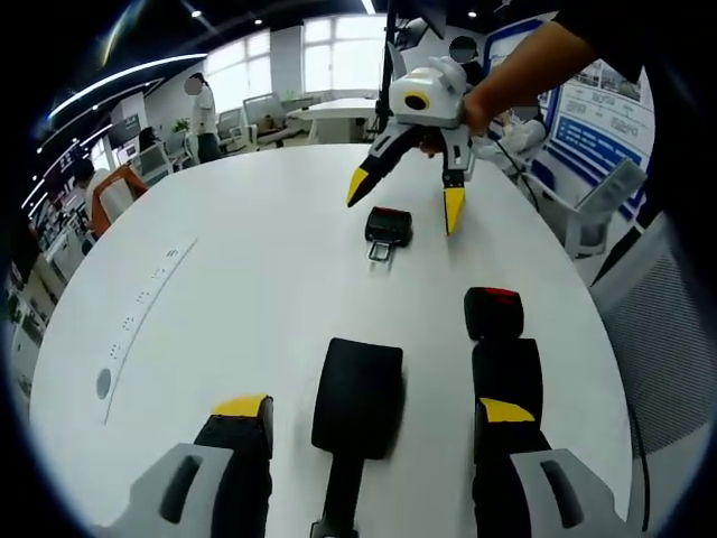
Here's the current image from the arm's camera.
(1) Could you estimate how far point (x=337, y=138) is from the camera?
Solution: 81.7 inches.
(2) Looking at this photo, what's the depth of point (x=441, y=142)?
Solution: 9.4 inches.
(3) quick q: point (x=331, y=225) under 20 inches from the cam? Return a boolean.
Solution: True
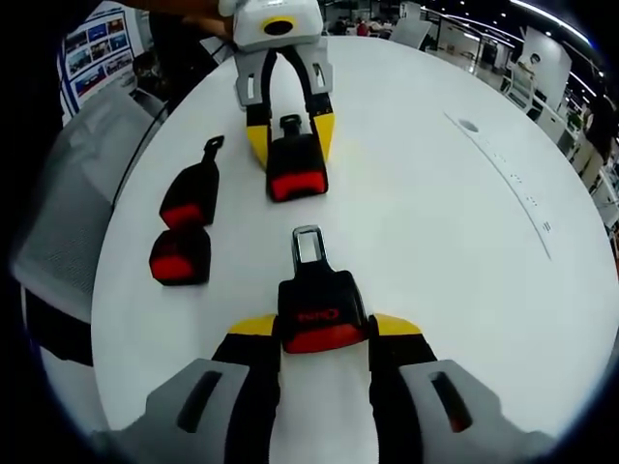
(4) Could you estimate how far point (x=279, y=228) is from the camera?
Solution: 6.4 inches.
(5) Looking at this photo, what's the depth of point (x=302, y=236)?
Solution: 6.1 inches.
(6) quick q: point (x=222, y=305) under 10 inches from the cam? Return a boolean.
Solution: True
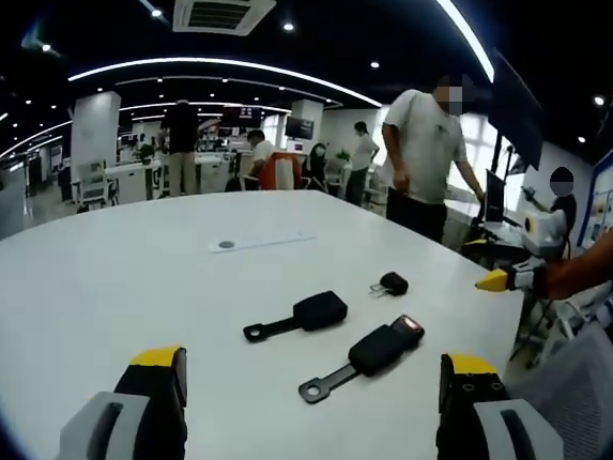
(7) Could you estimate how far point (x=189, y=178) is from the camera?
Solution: 109.0 inches.
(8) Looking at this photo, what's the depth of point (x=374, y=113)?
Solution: 215.6 inches.
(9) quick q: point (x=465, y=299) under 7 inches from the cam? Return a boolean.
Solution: False
